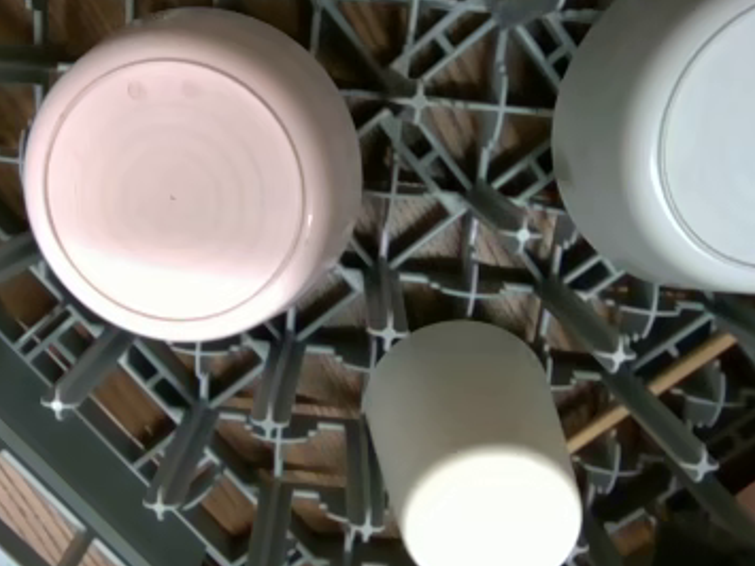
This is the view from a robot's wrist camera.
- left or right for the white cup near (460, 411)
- Right.
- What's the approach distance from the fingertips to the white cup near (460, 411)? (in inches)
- 4.5 inches.
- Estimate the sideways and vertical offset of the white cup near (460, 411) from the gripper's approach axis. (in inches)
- Right by 1.8 inches, down by 2.4 inches.
